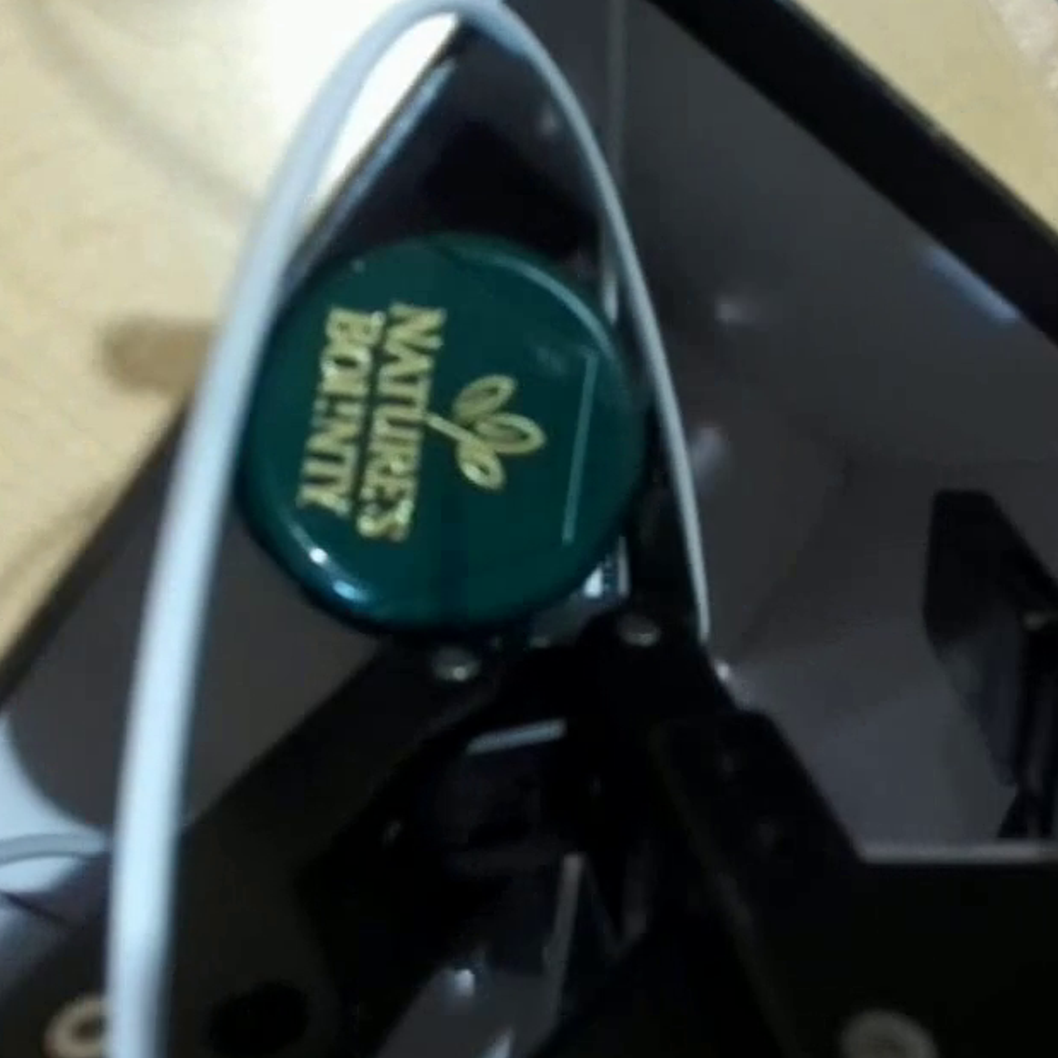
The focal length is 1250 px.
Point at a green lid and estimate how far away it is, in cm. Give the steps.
Pixel: (445, 440)
Edges: (392, 629), (502, 241)
Span in the image = √((502 − 392)² + (629 − 241)²) = 403 px
Physical span ≈ 4.4 cm
Distance from the camera = focal length × physical span / span in the image = 1250 × 4.4 / 403 = 13.6 cm
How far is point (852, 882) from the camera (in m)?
0.08
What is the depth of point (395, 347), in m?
0.13
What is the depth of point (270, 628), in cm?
21.6
